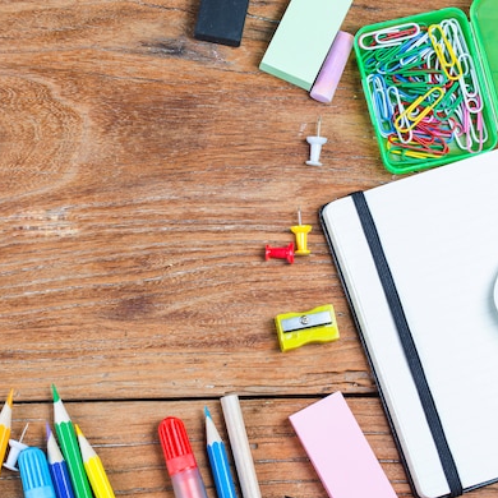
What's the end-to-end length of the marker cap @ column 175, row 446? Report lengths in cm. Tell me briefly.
Around 2.3 centimeters, longest side.
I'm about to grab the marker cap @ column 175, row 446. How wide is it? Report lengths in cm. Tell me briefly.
Roughly 1.2 centimeters.
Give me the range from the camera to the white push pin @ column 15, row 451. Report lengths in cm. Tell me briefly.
Estimated at 48.2 centimeters.
